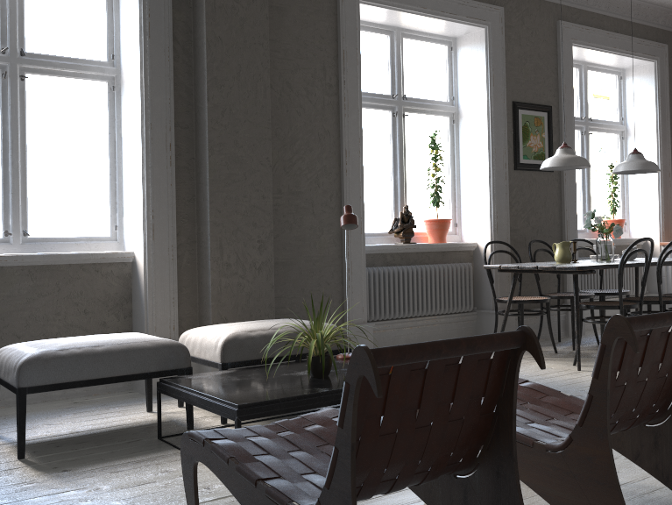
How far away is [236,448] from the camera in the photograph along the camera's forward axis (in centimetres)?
219

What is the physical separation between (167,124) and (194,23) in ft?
2.35

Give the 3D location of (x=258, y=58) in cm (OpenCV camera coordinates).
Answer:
(-52, -130, 520)

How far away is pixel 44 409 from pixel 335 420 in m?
2.73

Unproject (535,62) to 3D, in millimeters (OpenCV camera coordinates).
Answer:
(1837, -1745, 7030)

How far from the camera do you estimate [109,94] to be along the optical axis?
524 centimetres

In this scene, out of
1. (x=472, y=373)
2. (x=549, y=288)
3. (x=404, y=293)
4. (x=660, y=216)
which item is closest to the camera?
(x=472, y=373)

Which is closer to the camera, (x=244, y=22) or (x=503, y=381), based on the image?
(x=503, y=381)

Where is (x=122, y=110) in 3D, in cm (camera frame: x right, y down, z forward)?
(-143, -95, 524)

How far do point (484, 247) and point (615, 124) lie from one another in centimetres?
296

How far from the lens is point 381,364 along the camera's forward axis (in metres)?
1.63

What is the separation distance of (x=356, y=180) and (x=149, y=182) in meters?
1.61

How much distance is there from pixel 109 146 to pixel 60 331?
4.14ft

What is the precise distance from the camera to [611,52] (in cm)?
766

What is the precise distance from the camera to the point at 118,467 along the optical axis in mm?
3344

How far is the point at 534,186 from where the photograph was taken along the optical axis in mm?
7004

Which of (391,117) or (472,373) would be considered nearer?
(472,373)

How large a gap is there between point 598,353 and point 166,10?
3882 millimetres

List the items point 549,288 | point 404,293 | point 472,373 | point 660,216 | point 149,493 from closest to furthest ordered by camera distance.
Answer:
point 472,373
point 149,493
point 404,293
point 549,288
point 660,216

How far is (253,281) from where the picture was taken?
17.0ft

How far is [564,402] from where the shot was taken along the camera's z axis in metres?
2.75

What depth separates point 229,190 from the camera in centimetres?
508
